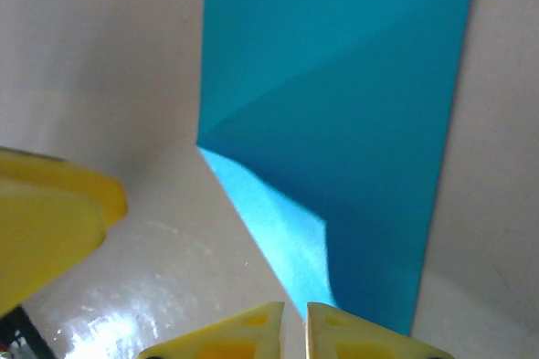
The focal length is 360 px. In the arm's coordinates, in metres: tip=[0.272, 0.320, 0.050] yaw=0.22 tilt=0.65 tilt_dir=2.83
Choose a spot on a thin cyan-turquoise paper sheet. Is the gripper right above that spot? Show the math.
Thin cyan-turquoise paper sheet: pixel (330, 68)
Going straight down, the gripper lands at: (354, 274)
Offset right in the image ≈ -0.010 m
Offset up in the image ≈ 0.070 m
Image right, in the arm's axes = (cos(yaw), sin(yaw)) = (cos(0.22), sin(0.22)) = (0.976, 0.218)
Image up, in the arm's axes = (-sin(yaw), cos(yaw)) = (-0.218, 0.976)
Move = offset right * image right + offset up * image up = -0.010 * (0.976, 0.218) + 0.070 * (-0.218, 0.976) = (-0.025, 0.066) m
Goal = tip + move = (0.272, 0.320) + (-0.025, 0.066) = (0.247, 0.386) m
Distance to move = sqrt((-0.025)^2 + 0.066^2) = 0.071 m
Lined up (within 0.02 m)? 0.071 >= 0.02, so no
